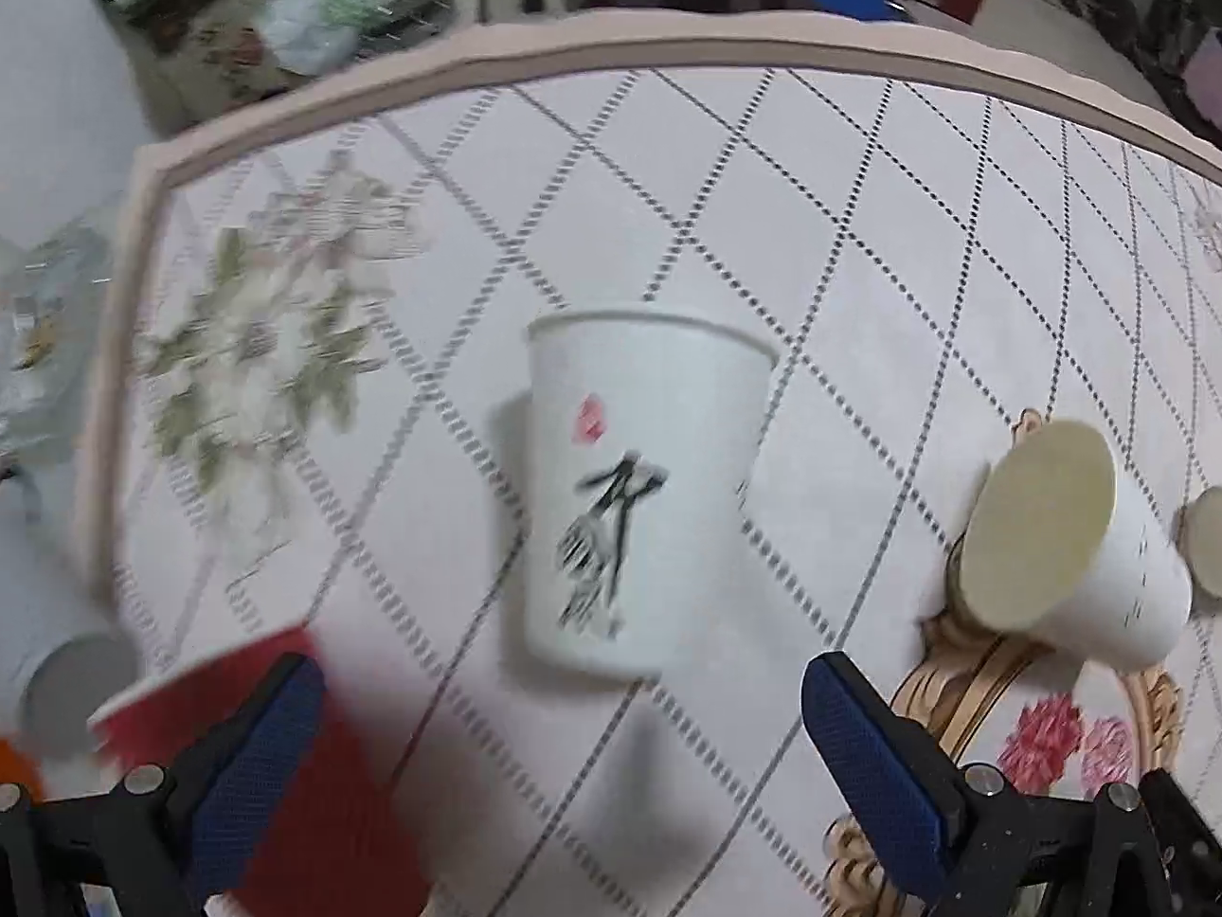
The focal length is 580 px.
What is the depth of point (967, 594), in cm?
15.9
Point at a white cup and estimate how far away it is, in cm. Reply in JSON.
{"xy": [648, 401], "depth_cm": 14.6}
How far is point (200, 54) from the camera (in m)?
0.46
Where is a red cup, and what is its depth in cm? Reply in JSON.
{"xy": [332, 884], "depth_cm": 13.4}
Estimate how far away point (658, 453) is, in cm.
14.6
